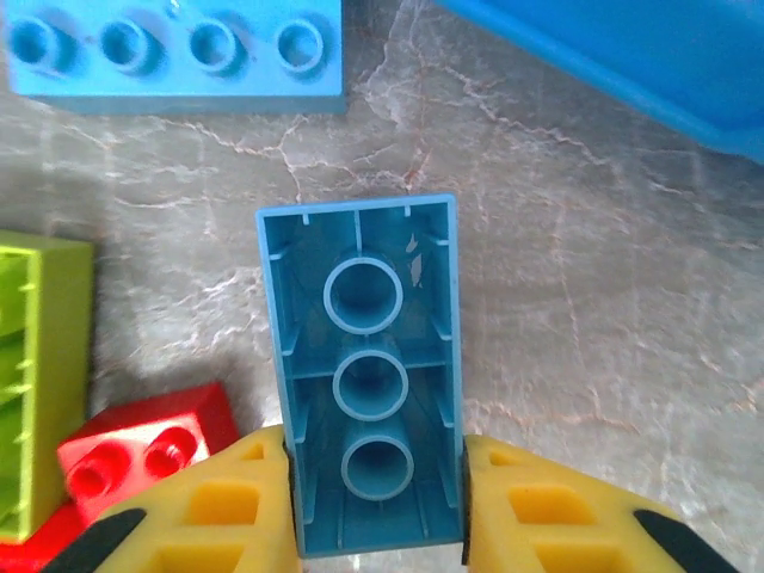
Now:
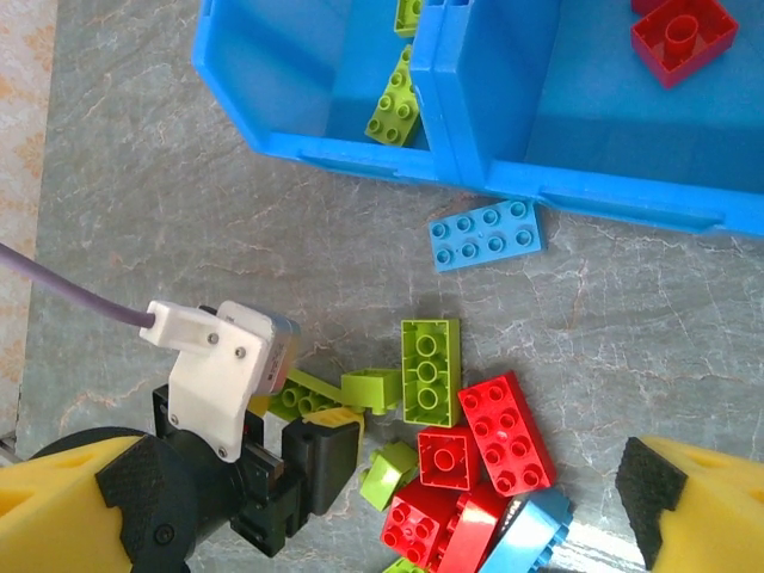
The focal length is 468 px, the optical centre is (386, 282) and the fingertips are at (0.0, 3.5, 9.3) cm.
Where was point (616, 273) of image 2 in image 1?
[482, 198]
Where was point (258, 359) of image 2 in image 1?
out of view
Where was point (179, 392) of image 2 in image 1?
out of view
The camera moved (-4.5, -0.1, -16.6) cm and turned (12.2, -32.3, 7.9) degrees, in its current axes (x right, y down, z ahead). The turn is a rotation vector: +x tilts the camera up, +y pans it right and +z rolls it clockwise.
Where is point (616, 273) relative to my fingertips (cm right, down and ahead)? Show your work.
In image 1: (482, 198)
Lens distortion: small
Without the rotation = (482, 198) rotated by (-12.2, 32.3, -7.9) degrees = (817, 251)
Shift in x = 817 - 616 = 201 px
Pixels from centre = 817 - 386 = 431 px
Depth = (focal length * move right - pixels from centre * move ahead) / shift = (468 * (-4.5) - 431 * (-16.6)) / 201 = (-2106 - (-7154.6)) / 201 = 5048.6 / 201 = 25.1 cm
Right of the camera = (x - centre x) * depth / focal length = (616 - 386) * 25.1 / 468 = 12.3 cm
Down from the camera = (y - centre y) * depth / focal length = (273 - 282) * 25.1 / 468 = -0.5 cm
From the fingertips = (right, down, depth) - fingertips = (12.3, -0.5, 25.1) - (0.0, 3.5, 9.3) = (12.3, -4.0, 15.8) cm
If I closed now, would that point be between the fingertips? no
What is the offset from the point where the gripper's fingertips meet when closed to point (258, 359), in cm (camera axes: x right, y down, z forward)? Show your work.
In image 1: out of view, so can't triangulate
Estimated depth ~ 22.7 cm
Right of the camera = (x - centre x) * depth / focal length = (258 - 386) * 22.7 / 468 = -6.2 cm
Down from the camera = (y - centre y) * depth / focal length = (359 - 282) * 22.7 / 468 = 3.7 cm
From the fingertips = (right, down, depth) - fingertips = (-6.2, 3.7, 22.7) - (0.0, 3.5, 9.3) = (-6.2, 0.2, 13.4) cm
If I closed now, would that point be between the fingertips? no
